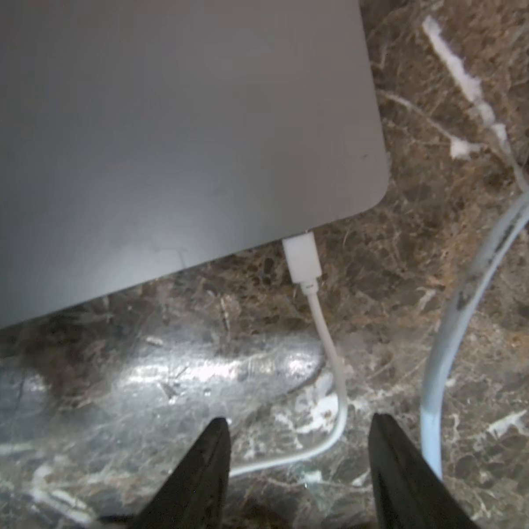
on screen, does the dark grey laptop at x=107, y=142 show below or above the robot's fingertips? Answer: above
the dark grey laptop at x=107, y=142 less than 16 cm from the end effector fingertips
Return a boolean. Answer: true
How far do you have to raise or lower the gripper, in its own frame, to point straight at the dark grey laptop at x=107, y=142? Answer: 7.9 cm up
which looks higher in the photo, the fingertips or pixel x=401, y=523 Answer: the fingertips
